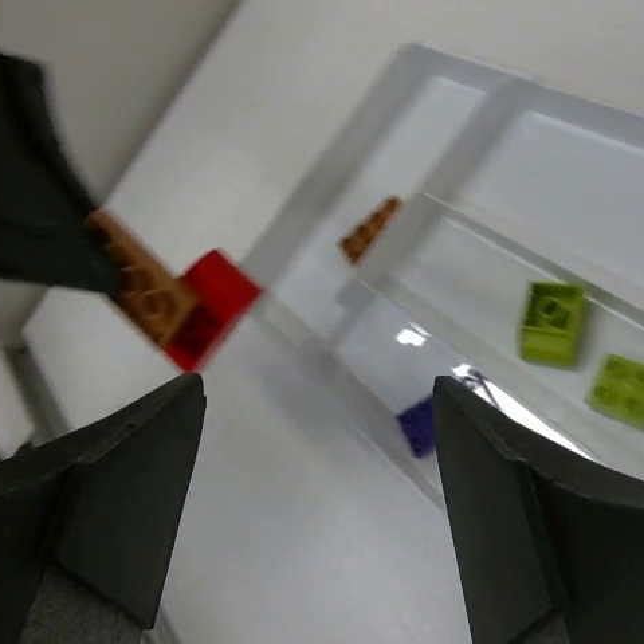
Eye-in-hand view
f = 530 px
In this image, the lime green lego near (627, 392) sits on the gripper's right.
